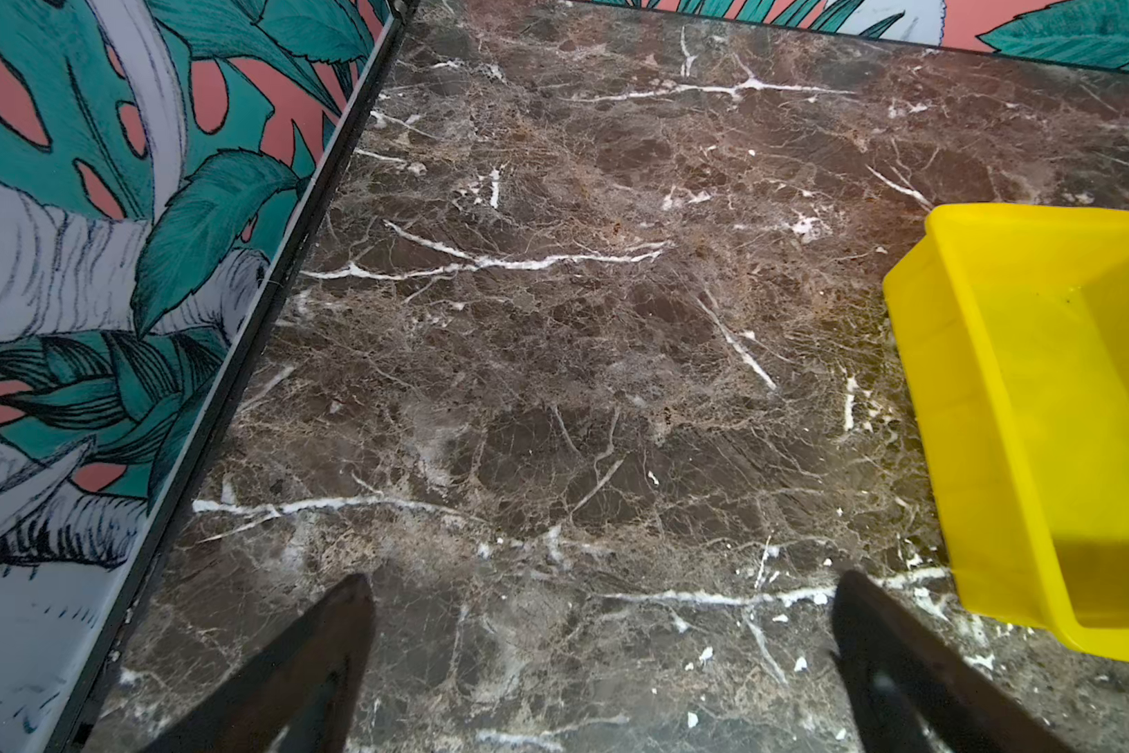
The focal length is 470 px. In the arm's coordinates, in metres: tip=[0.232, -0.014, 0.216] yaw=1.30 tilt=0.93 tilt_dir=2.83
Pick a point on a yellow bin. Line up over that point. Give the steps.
Yellow bin: pixel (1090, 369)
Going straight down, the gripper lands at: (586, 587)
Gap right in the picture ≈ 0.371 m
Gap up in the picture ≈ 0.130 m
Picture right, in the arm's axes = (cos(yaw), sin(yaw)) = (cos(1.30), sin(1.30)) = (0.267, 0.964)
Picture up, in the arm's axes = (-sin(yaw), cos(yaw)) = (-0.964, 0.267)
Move = gap right × picture right + gap up × picture up = 0.371 × (0.267, 0.964) + 0.130 × (-0.964, 0.267) = (-0.026, 0.392) m
Target = tip + move = (0.232, -0.014) + (-0.026, 0.392) = (0.206, 0.378) m
Length of the move = √((-0.026)² + 0.392²) = 0.393 m
Lined up already (within 0.02 m)? 0.393 ≥ 0.02, so no
